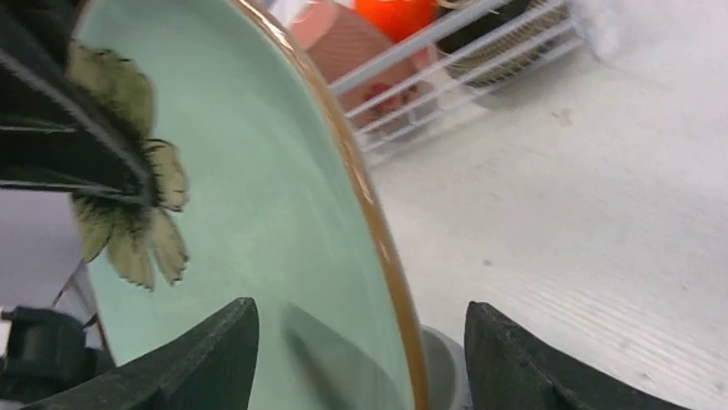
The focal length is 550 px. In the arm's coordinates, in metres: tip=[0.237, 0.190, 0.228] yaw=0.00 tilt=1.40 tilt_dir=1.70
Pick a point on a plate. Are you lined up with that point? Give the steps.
Plate: at (262, 228)
Going straight down, the gripper lands at: (359, 312)
Offset right in the image: about -0.017 m
Offset up in the image: about 0.021 m
Image right, in the arm's axes = (cos(yaw), sin(yaw)) = (cos(0.00), sin(0.00)) = (1.000, 0.000)
Image up, in the arm's axes = (-sin(yaw), cos(yaw)) = (0.000, 1.000)
Move = offset right * image right + offset up * image up = -0.017 * (1.000, 0.000) + 0.021 * (0.000, 1.000) = (-0.017, 0.021) m
New position = tip + move = (0.237, 0.190) + (-0.017, 0.021) = (0.220, 0.211) m
Length of the move = sqrt((-0.017)^2 + 0.021^2) = 0.027 m
Lined up (within 0.02 m)? 0.027 >= 0.02, so no
